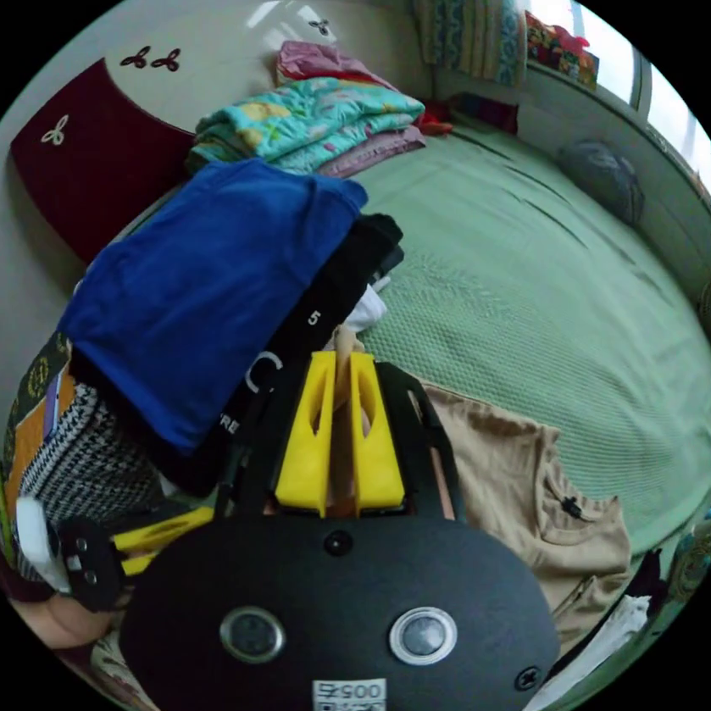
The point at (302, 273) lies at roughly 0.19 meters from the camera.
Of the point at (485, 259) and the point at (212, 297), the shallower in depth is the point at (212, 297).
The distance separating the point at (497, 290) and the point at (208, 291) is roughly 0.37 meters.
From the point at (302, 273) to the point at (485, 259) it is 0.32 meters.
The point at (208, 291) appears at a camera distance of 0.19 meters.
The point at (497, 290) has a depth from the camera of 0.32 meters.
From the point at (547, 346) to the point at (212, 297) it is 0.42 meters.
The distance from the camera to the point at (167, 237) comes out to 0.19 meters.
